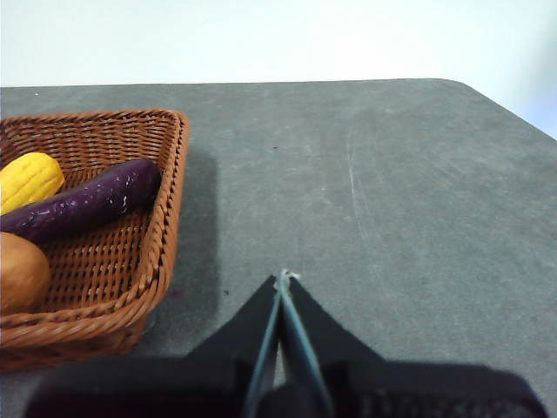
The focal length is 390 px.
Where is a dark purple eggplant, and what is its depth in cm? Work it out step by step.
Location: (126, 186)
Endpoints: (74, 187), (91, 227)
Span in the image = √((91 − 74)² + (227 − 187)²) = 43 px
Real span ≈ 3.2 cm
Depth = focal length × real span ÷ span in the image = 390 × 3.2 ÷ 43 = 29.0 cm
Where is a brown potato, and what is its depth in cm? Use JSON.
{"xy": [23, 267], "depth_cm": 22.2}
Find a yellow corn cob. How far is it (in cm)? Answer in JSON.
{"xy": [33, 176], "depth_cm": 32.2}
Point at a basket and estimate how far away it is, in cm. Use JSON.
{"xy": [113, 269], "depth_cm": 29.0}
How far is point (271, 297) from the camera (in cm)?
10.8
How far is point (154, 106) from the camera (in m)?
0.598
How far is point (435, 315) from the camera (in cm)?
27.5
